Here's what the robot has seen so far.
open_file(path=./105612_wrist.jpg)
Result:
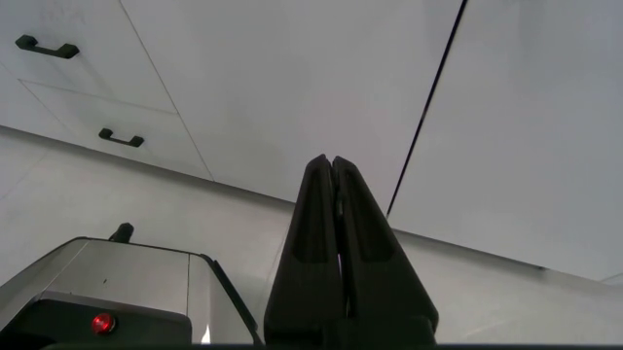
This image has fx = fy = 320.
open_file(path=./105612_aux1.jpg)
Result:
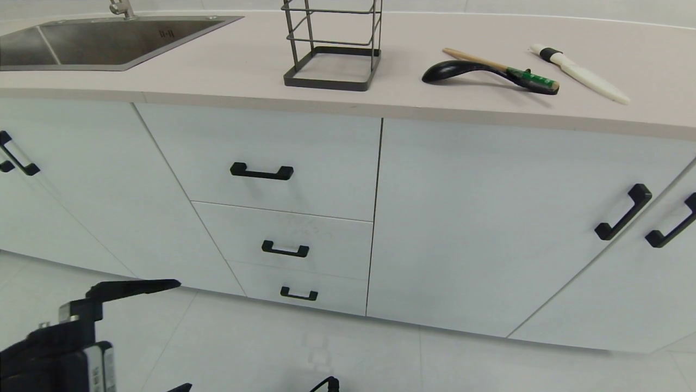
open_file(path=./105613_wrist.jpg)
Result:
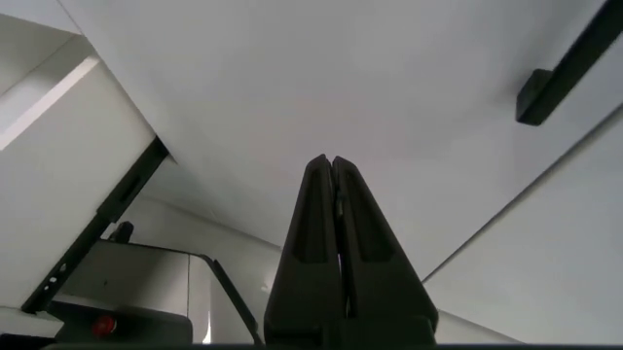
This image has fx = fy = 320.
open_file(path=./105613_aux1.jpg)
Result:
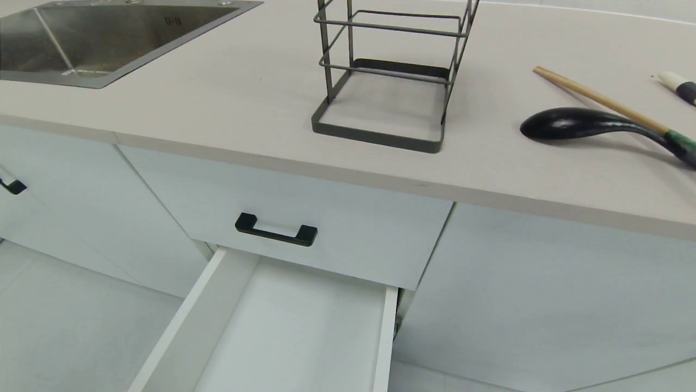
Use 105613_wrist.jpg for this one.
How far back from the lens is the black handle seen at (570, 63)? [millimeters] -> Close to 117mm.
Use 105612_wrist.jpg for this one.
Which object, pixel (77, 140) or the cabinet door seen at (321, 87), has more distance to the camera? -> The more distant is pixel (77, 140).
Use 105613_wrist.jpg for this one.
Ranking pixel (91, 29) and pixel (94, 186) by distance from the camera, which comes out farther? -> Pixel (94, 186).
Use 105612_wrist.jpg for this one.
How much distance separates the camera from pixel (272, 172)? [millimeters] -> It's 555mm away.
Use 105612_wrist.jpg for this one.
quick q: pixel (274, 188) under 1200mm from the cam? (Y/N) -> Y
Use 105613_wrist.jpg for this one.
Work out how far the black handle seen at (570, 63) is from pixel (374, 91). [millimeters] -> It's about 87mm.
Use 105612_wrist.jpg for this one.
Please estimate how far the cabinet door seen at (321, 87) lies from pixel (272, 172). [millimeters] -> Somewhere around 224mm.
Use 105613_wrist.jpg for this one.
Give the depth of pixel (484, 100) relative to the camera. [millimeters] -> Approximately 154mm.
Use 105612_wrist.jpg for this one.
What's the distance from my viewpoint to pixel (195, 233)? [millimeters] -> 710mm from the camera.
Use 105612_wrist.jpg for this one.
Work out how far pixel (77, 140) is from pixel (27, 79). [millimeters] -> Roughly 185mm.
